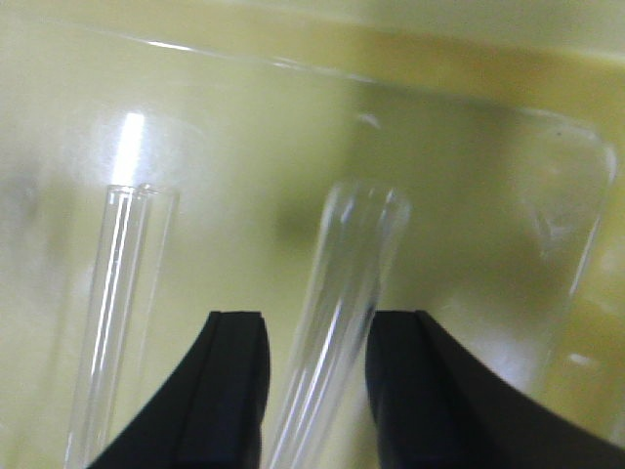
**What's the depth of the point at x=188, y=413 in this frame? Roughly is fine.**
roughly 7 cm

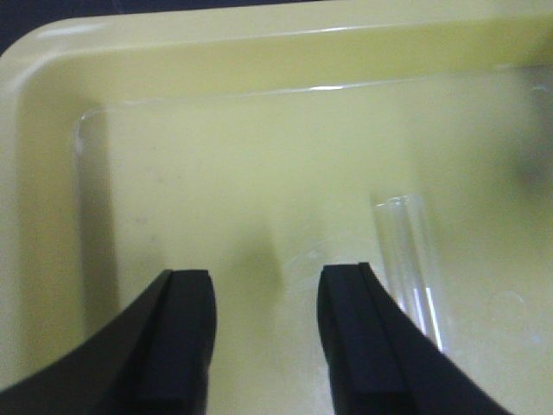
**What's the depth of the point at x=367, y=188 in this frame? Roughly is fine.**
roughly 19 cm

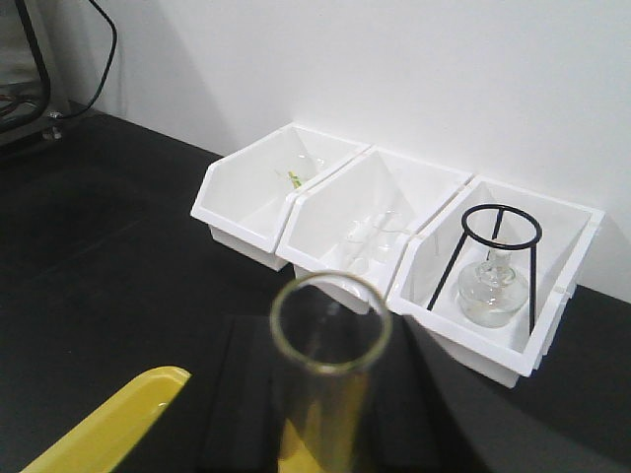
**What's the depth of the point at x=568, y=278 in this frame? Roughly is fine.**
roughly 49 cm

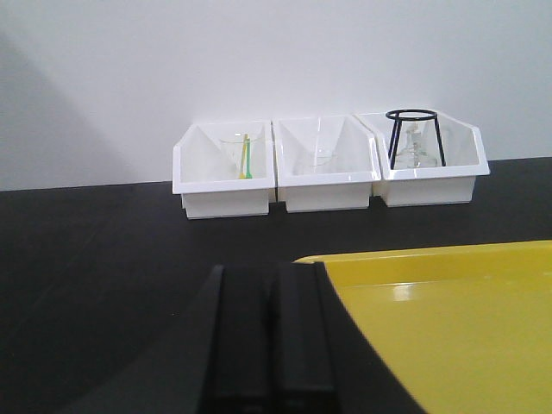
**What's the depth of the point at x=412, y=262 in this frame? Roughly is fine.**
roughly 46 cm

